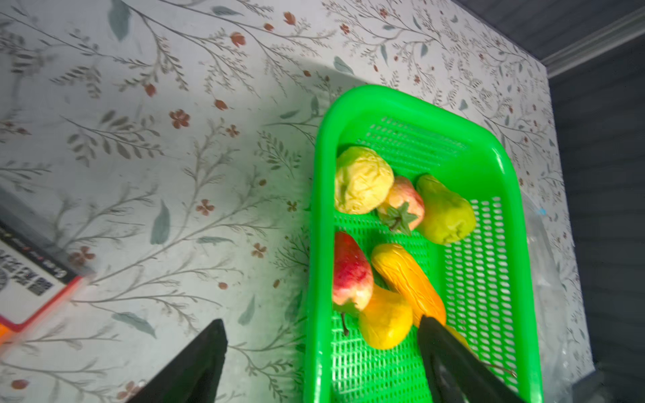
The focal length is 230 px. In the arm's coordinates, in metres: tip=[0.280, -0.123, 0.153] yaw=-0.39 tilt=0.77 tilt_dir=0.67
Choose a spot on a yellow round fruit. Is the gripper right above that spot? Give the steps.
Yellow round fruit: at (386, 315)
Spot straight below the gripper: (256, 284)
Error right in the image ≈ 0.108 m
Error up in the image ≈ -0.025 m
Image right, in the arm's axes = (cos(yaw), sin(yaw)) = (cos(-0.39), sin(-0.39)) = (0.925, -0.380)
Image up, in the arm's axes = (-sin(yaw), cos(yaw)) = (0.380, 0.925)
Move = error right · image right + error up · image up = 0.108 · (0.925, -0.380) + (-0.025) · (0.380, 0.925) = (0.090, -0.064) m
Target = tip + move = (0.280, -0.123) + (0.090, -0.064) = (0.370, -0.187) m
Length of the move = √(0.090² + (-0.064)²) = 0.110 m
Lined up (within 0.02 m)? 0.110 ≥ 0.02, so no
